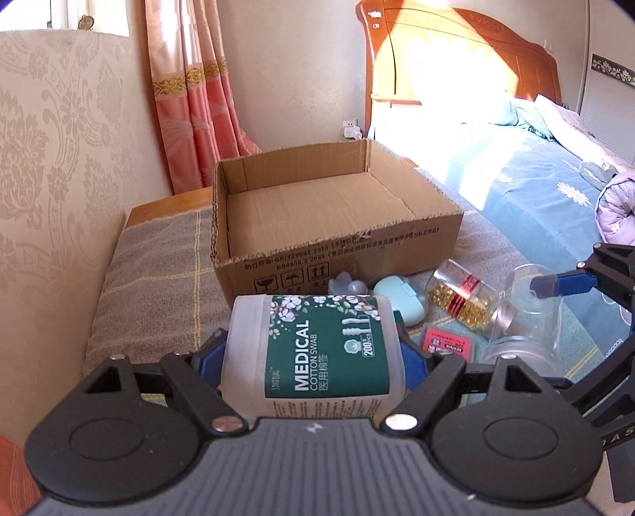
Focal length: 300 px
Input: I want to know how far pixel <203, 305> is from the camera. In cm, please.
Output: 30.1
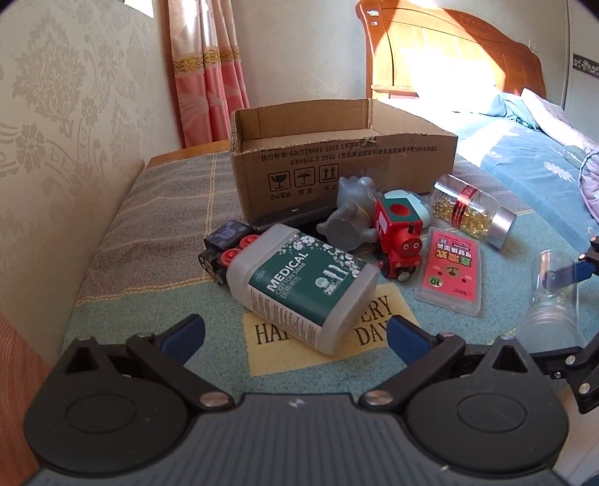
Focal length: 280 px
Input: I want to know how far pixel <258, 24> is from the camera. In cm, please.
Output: 105.2
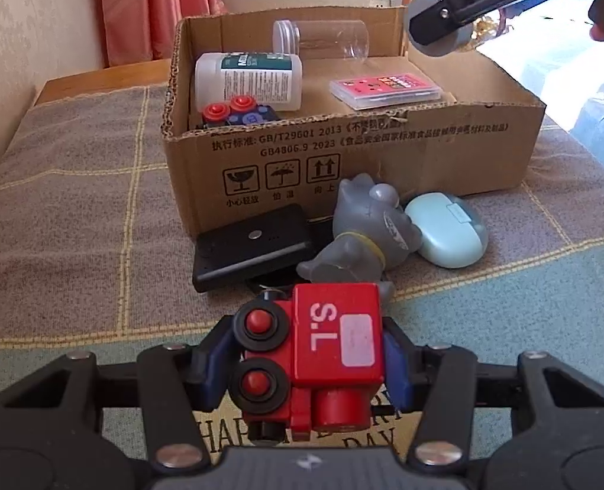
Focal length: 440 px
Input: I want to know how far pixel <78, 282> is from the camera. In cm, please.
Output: 24.8
